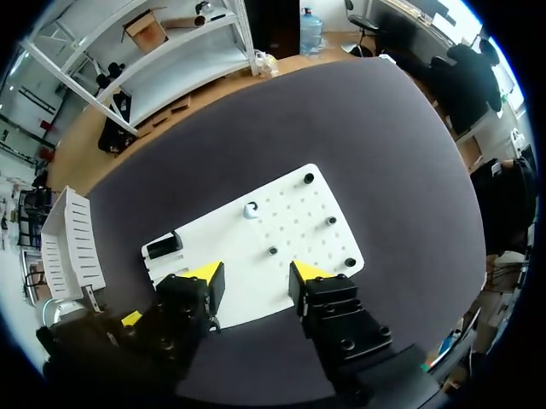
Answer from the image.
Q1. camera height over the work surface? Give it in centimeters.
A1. It's 23.2 cm up.

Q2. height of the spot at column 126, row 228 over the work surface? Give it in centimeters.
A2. Its height is 0.0 cm.

